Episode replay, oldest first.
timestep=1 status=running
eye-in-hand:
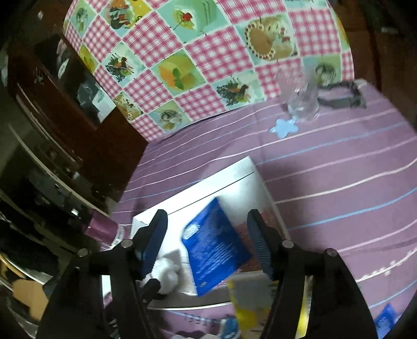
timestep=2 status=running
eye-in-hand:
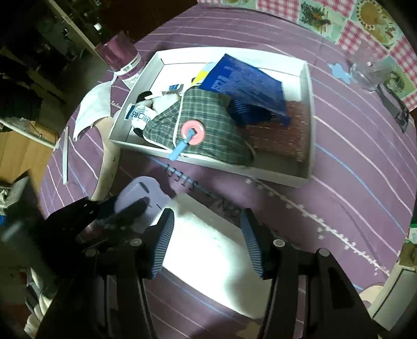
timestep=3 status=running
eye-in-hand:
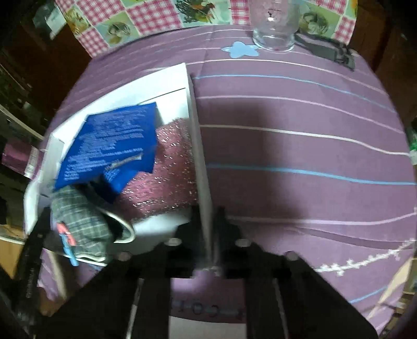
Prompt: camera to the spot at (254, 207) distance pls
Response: It's roughly 12.5 cm from the lens.

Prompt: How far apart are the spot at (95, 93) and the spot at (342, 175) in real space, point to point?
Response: Somewhere around 45.0 cm.

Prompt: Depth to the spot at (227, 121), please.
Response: Its depth is about 15.8 cm.

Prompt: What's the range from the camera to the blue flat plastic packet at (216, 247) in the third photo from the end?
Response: 19.8 cm or so.

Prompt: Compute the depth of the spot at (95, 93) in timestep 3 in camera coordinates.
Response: Close to 26.4 cm.

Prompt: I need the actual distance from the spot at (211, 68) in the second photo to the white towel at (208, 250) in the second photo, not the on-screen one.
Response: Around 23.9 cm, point to point.

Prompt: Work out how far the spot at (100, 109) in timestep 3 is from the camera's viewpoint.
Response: 19.6 cm, roughly.

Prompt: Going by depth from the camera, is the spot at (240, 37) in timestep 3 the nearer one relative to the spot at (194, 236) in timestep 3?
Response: no

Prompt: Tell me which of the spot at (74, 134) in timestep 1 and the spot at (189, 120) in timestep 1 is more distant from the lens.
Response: The farther one is the spot at (74, 134) in timestep 1.

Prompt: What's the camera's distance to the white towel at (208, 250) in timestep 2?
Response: Its depth is about 12.3 cm.

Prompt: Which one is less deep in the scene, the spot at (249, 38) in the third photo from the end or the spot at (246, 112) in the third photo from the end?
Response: The spot at (249, 38) in the third photo from the end is the nearer one.

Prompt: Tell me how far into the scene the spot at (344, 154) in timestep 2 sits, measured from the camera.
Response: 16.7 cm or so.

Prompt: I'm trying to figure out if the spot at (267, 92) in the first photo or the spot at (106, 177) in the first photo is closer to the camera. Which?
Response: The spot at (267, 92) in the first photo is closest.

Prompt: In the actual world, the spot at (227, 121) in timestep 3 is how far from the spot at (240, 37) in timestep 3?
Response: Around 21.7 cm, point to point.

